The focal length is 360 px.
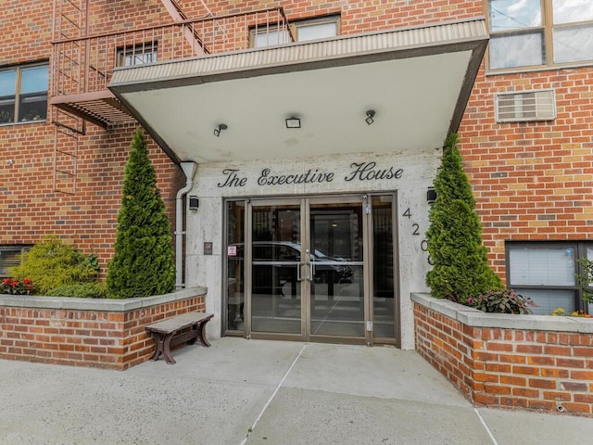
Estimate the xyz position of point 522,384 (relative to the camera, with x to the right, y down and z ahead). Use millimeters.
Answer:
(1985, 1422, 3160)

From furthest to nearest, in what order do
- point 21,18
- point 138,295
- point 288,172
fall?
point 21,18, point 288,172, point 138,295

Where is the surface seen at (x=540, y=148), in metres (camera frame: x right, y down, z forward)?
(3.26, -0.98, 4.80)

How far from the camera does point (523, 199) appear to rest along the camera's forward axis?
4.80 meters

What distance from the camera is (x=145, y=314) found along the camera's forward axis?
445 cm

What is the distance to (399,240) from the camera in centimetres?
507

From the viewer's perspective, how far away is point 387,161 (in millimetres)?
5160

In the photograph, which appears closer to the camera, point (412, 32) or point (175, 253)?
point (412, 32)

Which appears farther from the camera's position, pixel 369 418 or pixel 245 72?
pixel 245 72

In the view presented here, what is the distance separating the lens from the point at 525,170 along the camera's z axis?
4828 millimetres

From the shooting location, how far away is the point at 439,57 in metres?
3.57

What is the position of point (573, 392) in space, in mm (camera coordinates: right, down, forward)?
(2355, 1448, 3059)

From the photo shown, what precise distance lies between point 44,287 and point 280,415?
13.9 feet

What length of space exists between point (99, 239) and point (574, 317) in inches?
258

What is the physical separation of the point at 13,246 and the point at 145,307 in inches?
156

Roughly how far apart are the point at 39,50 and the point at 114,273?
488 centimetres

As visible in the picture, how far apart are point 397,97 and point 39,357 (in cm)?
534

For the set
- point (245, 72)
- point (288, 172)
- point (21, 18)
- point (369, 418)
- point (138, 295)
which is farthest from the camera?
point (21, 18)

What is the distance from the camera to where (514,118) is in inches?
193

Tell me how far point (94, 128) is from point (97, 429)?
518 cm

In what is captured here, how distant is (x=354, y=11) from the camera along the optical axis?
215 inches

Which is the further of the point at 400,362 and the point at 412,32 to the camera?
the point at 400,362

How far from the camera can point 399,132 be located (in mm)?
4746
